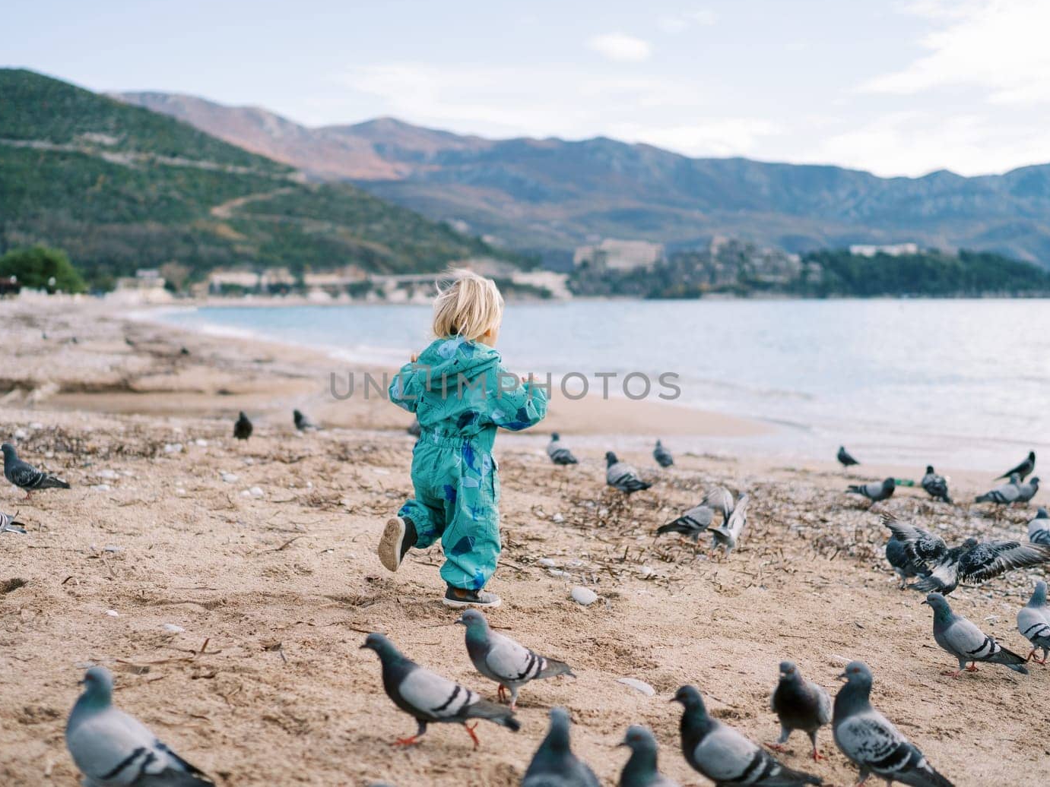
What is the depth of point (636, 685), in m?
3.889
